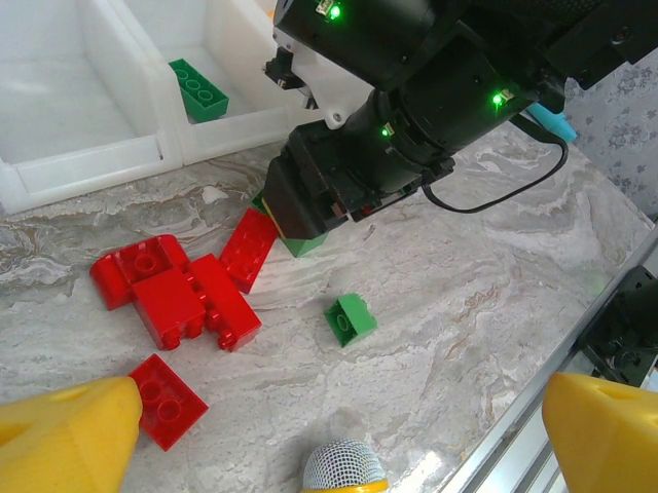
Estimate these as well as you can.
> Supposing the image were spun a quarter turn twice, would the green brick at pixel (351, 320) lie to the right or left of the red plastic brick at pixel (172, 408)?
left
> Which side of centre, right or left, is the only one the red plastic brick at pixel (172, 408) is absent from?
right
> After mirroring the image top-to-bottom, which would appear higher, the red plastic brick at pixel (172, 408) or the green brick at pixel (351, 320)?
the red plastic brick
